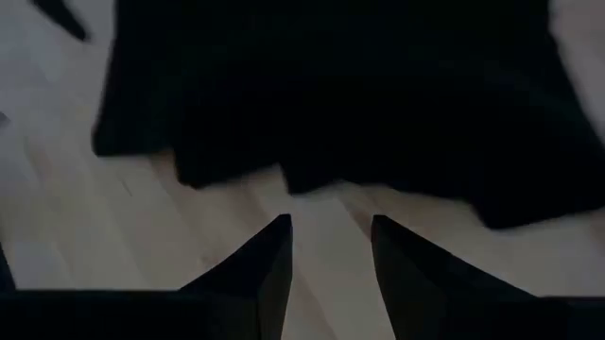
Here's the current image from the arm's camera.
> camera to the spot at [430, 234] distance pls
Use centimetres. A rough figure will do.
The spot at [430, 234] sits 16 cm from the camera.
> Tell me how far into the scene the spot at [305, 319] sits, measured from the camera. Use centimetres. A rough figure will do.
The spot at [305, 319] has a depth from the camera of 17 cm.
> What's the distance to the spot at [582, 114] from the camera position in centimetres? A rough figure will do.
The distance between the lens and the spot at [582, 114] is 14 cm.
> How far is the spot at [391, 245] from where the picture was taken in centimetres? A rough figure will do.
From where the picture was taken, the spot at [391, 245] is about 8 cm away.
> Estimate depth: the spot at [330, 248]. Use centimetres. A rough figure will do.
Relative to the camera, the spot at [330, 248] sits at a depth of 17 cm.
